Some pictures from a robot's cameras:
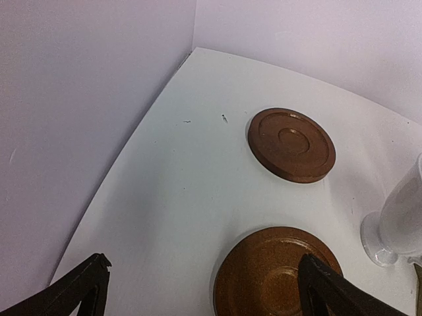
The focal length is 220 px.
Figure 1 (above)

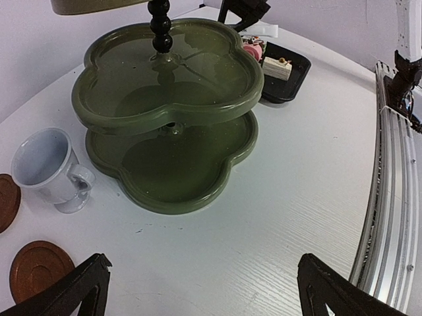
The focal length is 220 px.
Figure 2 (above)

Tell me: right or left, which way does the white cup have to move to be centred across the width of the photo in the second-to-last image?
left
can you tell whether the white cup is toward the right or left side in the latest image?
left
